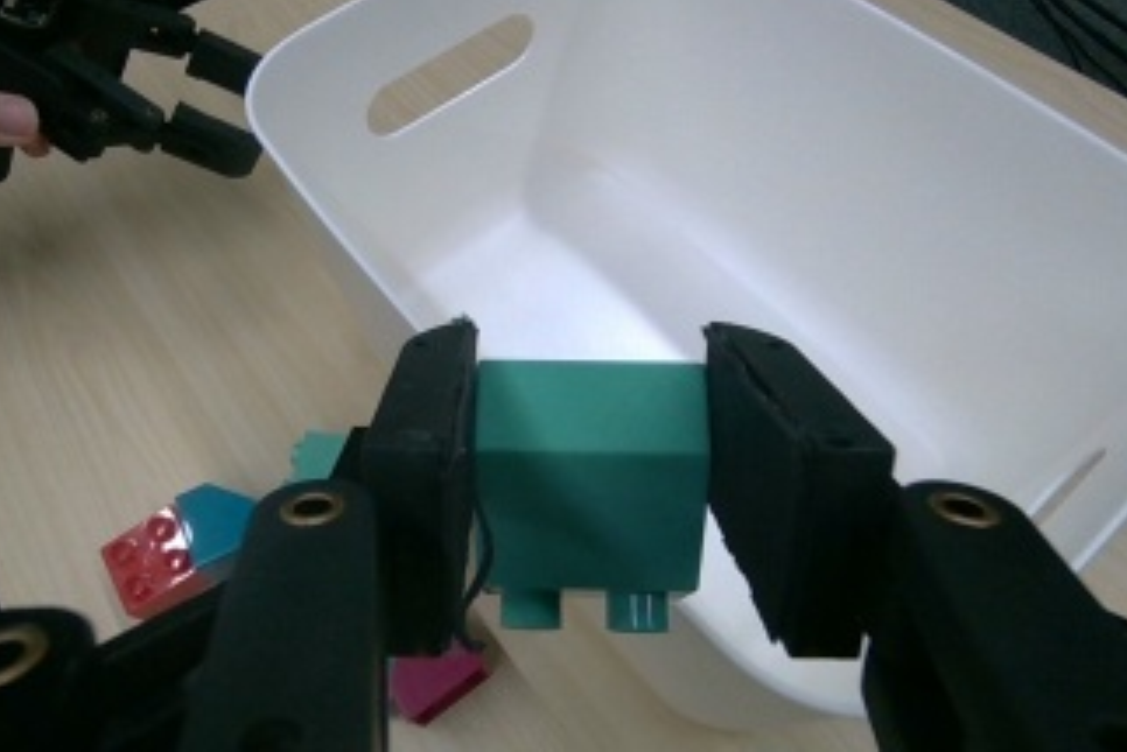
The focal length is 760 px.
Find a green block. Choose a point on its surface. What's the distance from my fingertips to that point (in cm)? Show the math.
Where the fingertips would meet: at (583, 376), depth ≈ 11.2 cm
Green block: at (589, 484), depth ≈ 9.3 cm
Ahead = object depth - fingertip depth = 9.3 - 11.2 = -1.9 cm
Right of the fingertips ≈ -0.1 cm
Down from the fingertips ≈ 1.2 cm
Total distance = √(ahead² + right² + down²) = √((-1.9)² + (-0.1)² + 1.2²) = 2.2 cm
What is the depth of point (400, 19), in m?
0.274
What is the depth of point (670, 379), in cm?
9.9
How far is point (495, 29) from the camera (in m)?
0.476
